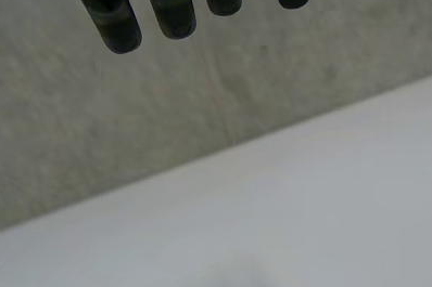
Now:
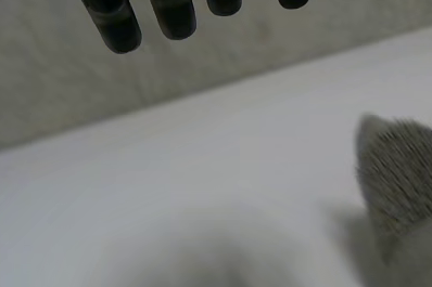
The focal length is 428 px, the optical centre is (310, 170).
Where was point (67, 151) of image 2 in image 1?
[174, 187]
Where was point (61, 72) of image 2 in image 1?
[167, 122]
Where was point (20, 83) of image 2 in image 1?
[138, 133]
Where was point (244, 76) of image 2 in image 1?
[313, 115]
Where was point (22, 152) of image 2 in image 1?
[139, 187]
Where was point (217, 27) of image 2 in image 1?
[290, 76]
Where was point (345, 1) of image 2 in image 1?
[403, 42]
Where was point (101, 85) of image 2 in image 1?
[197, 130]
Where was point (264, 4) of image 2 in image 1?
[330, 52]
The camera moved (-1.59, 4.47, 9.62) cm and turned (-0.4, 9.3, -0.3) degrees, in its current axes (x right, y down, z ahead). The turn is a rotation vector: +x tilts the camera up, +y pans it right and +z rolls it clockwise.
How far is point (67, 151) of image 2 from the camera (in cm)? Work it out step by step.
In image 1: (174, 187)
Lens distortion: small
With the camera's turn undone = (174, 187) rotated by (0.4, -9.3, 0.3) degrees = (93, 184)
Shift in y = 184 - 151 = 33 px
Pixels from centre = 184 - 170 = 14 px
Depth = (focal length * move down - pixels from centre * move ahead) / shift = (428 * 4.47 - 14 * 9.62) / 33 = (1913.16 - 134.68) / 33 = 1778.48 / 33 = 53.9 cm
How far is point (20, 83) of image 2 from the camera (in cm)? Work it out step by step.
In image 1: (138, 133)
Lens distortion: small
With the camera's turn undone = (138, 133) rotated by (0.4, -9.3, 0.3) degrees = (51, 126)
Shift in y = 126 - 83 = 43 px
Pixels from centre = 126 - 170 = -44 px
Depth = (focal length * move down - pixels from centre * move ahead) / shift = (428 * 4.47 - (-44) * 9.62) / 43 = (1913.16 - (-423.28)) / 43 = 2336.44 / 43 = 54.3 cm
